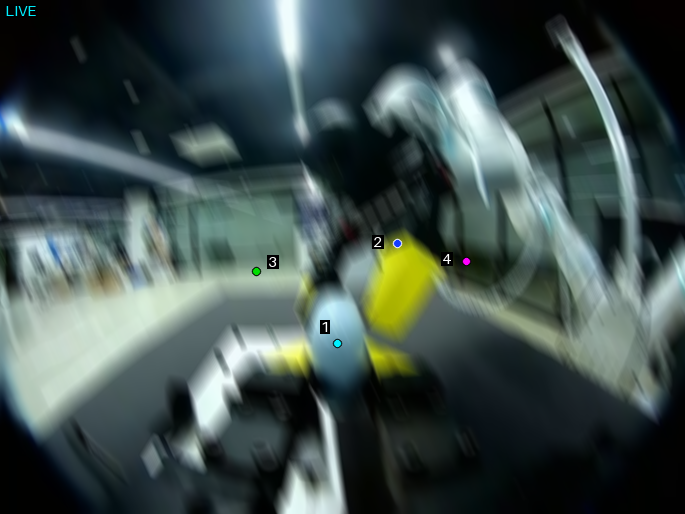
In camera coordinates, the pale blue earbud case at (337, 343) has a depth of 0.09 m.
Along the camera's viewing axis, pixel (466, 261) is 3.32 m out.
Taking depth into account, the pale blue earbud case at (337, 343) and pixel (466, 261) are 3.79 m apart.
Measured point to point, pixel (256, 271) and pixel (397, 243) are 4.88 m apart.
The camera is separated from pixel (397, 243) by 0.10 m.
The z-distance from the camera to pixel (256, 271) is 4.57 m.
